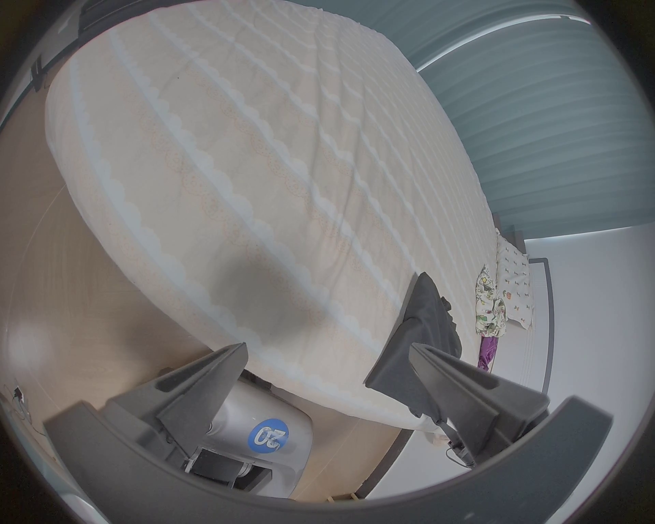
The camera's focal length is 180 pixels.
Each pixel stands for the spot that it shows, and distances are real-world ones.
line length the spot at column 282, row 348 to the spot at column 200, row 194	6.1 inches
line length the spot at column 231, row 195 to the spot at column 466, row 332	27.4 inches
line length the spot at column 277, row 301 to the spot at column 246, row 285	1.2 inches
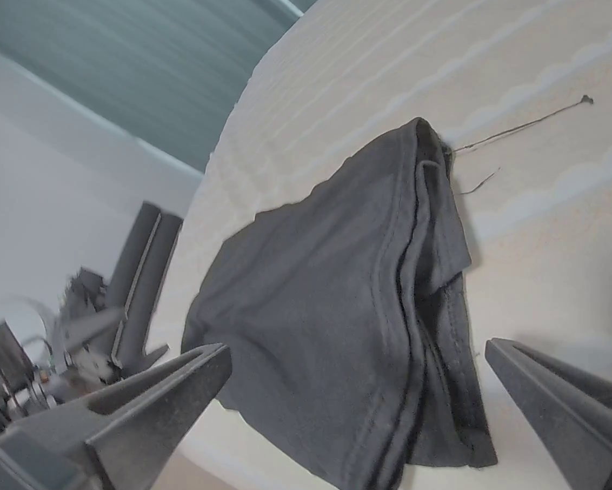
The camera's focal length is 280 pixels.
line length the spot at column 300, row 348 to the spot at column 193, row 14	72.4 inches
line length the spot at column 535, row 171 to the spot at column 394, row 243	3.3 inches
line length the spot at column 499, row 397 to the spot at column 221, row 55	75.8 inches
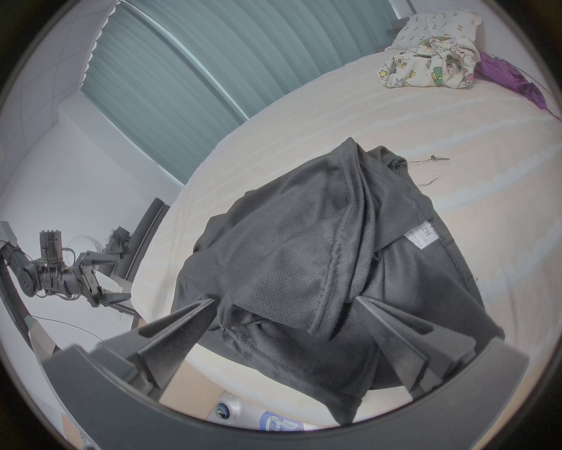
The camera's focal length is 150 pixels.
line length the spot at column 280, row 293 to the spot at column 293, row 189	4.0 inches
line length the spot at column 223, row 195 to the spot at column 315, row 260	12.8 inches
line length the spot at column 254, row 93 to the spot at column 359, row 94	53.4 inches
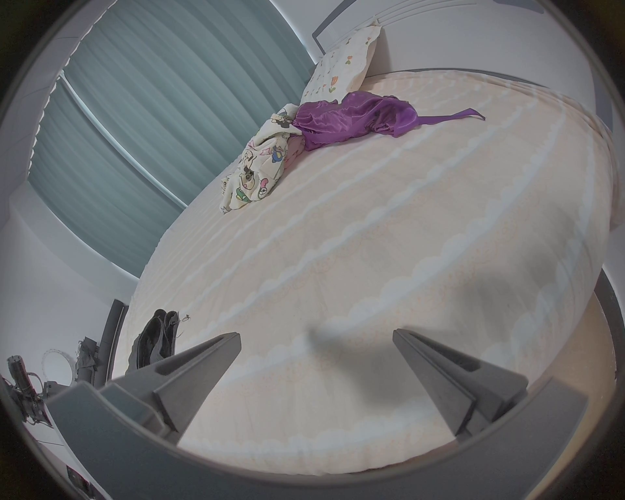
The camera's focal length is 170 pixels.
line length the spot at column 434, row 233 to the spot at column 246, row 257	9.2 inches
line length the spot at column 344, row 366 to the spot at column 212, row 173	70.2 inches
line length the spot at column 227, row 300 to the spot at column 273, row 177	9.4 inches
